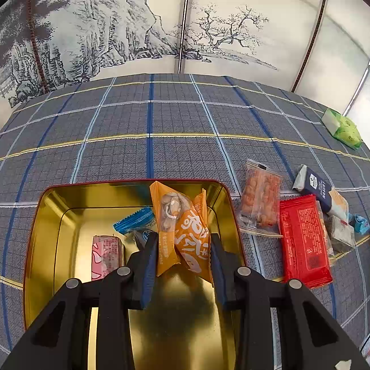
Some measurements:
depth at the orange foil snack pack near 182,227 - 0.11 m
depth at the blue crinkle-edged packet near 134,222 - 0.15 m
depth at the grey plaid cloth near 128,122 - 0.27 m
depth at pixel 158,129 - 0.26 m
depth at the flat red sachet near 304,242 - 0.15 m
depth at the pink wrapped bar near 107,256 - 0.12 m
